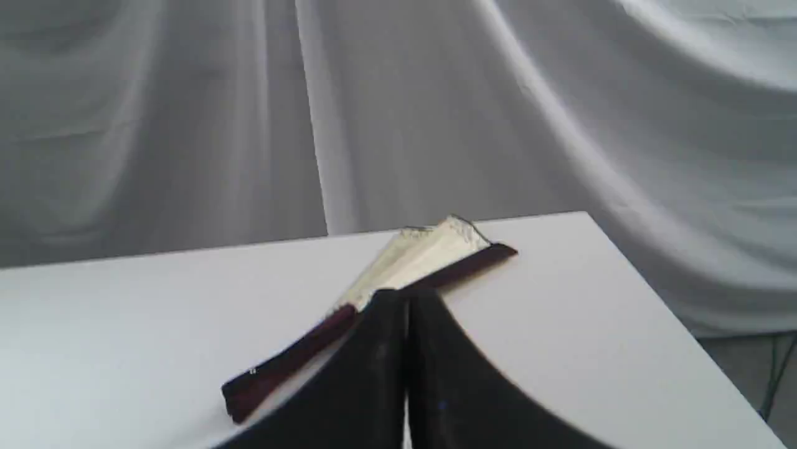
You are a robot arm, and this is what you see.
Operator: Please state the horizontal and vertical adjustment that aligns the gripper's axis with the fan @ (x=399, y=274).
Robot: Move the gripper 0.001 m to the left and 0.198 m down.
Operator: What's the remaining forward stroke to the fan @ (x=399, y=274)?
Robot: About 0.401 m, forward only.
